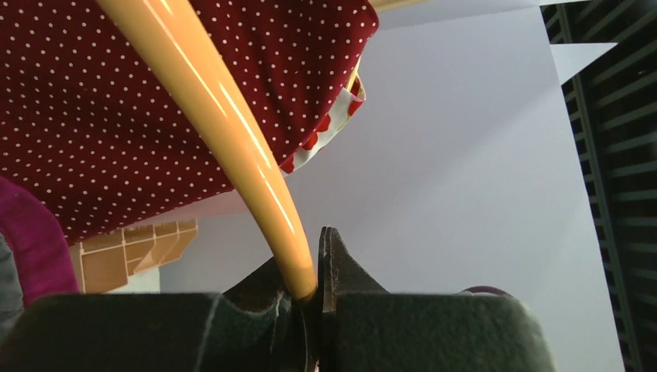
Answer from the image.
What is the depth value of the spot at 642,107?
Answer:
1987 mm
does the spot at 610,37 sit further than 4800 mm away from the lens
Answer:
No
What distance is the spot at 407,218 from the camera at?
Answer:
746 mm
